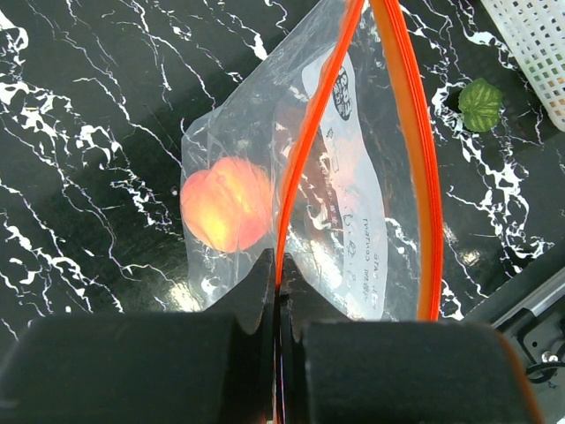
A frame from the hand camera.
**Question:** Camera-to-point (445,391) range in inches?
**Answer:** 1.2

**Question:** the camera and point (154,46) more than 22 inches apart? (yes/no)
**Answer:** no

**Question:** Work out how far point (49,308) is from point (449,130). In inches, please.
**Answer:** 17.7

**Question:** Can you estimate how far point (83,306) is from point (542,388) in inches?
**Answer:** 19.5

**Question:** What's the 3D distance point (445,391) to point (239,60) in inches?
**Answer:** 14.4

